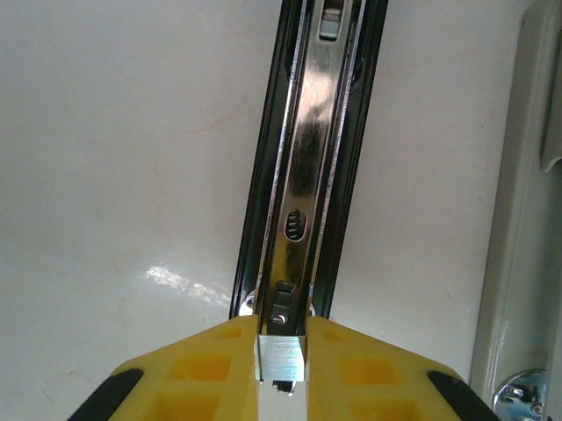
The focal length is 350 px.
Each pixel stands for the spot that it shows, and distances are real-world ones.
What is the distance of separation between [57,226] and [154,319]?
54 millimetres

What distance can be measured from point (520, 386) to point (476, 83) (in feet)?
0.342

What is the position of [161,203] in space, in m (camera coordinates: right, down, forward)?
(-0.045, -0.003, 0.130)

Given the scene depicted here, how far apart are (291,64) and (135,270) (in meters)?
0.097

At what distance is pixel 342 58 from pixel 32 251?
0.140 m

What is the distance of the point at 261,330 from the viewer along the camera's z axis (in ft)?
0.309

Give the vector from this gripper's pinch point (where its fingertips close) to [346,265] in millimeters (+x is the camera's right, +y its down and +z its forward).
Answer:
(23, -14, 32)

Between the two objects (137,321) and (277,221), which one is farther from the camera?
(137,321)

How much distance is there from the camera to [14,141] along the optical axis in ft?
0.434

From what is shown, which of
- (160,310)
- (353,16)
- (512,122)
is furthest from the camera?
(160,310)

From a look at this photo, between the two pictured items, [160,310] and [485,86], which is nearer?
[485,86]

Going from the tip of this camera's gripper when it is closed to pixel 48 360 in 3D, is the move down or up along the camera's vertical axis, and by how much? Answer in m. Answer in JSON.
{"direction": "down", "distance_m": 0.031}

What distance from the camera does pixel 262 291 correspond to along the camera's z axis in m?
0.095

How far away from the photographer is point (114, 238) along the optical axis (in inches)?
5.31

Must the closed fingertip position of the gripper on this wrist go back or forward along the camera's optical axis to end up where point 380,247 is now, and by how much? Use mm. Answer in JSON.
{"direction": "forward", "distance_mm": 30}

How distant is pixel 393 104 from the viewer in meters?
0.115

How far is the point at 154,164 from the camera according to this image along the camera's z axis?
0.128 meters

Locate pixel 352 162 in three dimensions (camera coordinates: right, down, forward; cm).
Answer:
(2.1, -1.3, 9.7)

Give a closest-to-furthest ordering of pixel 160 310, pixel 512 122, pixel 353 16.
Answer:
pixel 353 16, pixel 512 122, pixel 160 310

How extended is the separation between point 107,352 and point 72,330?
0.69 inches

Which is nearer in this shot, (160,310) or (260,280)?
(260,280)

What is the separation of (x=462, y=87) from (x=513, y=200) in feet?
0.132

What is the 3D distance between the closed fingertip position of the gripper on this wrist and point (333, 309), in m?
0.041

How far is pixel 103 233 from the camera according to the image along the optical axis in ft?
0.443

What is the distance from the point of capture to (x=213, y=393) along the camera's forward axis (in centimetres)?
5.8

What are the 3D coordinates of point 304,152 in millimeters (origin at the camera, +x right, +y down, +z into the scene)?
(7, -15, 92)

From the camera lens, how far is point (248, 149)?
0.403 feet
